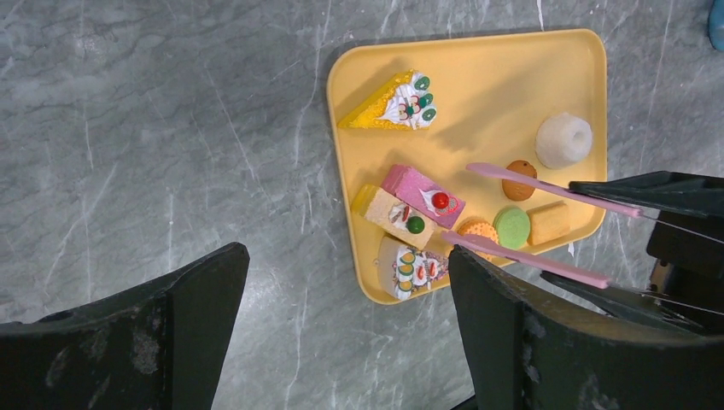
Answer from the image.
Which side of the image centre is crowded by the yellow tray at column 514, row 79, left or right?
Right

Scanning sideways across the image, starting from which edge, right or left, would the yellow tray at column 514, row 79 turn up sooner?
Right

